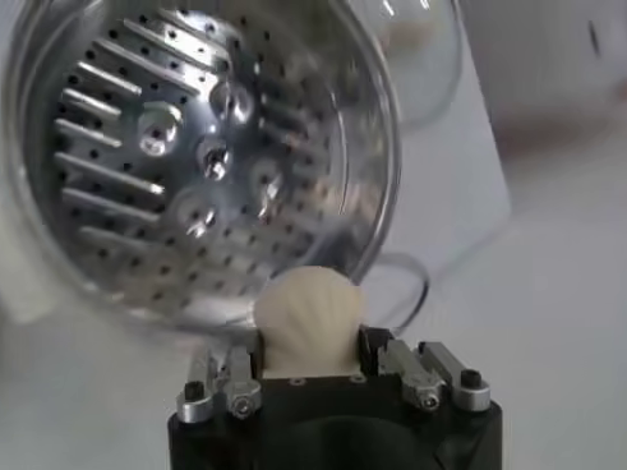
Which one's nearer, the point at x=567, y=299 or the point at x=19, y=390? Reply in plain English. From the camera's viewpoint, the closer of the point at x=567, y=299 and the point at x=19, y=390 is the point at x=19, y=390.
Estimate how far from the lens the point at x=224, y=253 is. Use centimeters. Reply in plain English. Relative to the camera, the point at x=224, y=253 sits at a depth of 37.2 cm.
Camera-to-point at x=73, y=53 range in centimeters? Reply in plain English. From where the picture was taken, the point at x=73, y=53 is about 29.4 cm away.
